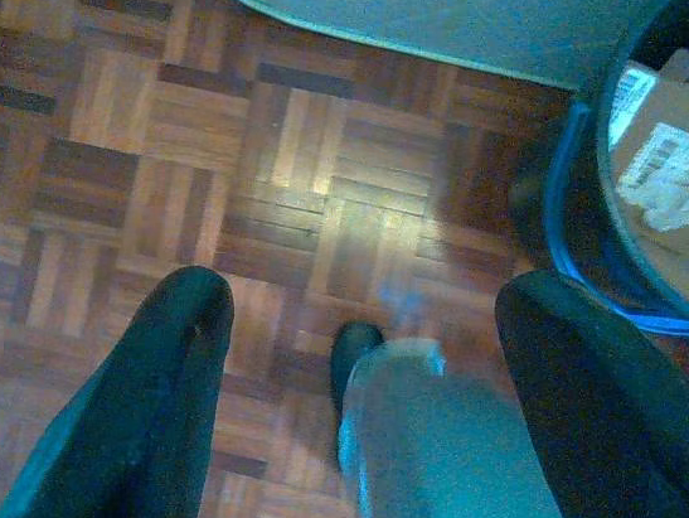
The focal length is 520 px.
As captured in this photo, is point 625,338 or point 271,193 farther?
point 271,193

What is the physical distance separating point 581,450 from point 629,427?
0.012m

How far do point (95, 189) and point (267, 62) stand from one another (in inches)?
10.54

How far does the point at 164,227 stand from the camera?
63.1 cm

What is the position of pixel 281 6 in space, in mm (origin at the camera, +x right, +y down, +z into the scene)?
(-72, -287, 582)

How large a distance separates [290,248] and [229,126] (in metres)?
0.168

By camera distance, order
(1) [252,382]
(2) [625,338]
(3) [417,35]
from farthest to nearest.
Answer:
(1) [252,382] > (3) [417,35] > (2) [625,338]

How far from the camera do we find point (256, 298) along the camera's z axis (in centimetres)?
63.2

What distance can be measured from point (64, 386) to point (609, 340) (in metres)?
0.701

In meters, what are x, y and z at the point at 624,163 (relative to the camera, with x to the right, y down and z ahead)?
(0.264, -0.091, 0.488)

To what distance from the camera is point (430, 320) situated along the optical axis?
631 millimetres

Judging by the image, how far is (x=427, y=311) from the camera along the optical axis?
631mm

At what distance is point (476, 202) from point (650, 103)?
20.8cm

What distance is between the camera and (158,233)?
63.1 centimetres

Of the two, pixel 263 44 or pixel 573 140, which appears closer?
pixel 573 140

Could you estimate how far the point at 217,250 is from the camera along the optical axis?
631 millimetres

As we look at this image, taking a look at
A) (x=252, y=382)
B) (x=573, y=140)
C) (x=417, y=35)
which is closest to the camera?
(x=573, y=140)

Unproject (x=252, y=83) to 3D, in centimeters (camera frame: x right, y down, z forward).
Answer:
(-11.3, -21.5, 62.8)

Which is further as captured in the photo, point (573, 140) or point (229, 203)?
point (229, 203)

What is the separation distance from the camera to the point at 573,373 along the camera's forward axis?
7.5cm

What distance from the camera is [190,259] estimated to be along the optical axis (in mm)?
631

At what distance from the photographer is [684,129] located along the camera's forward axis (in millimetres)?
485
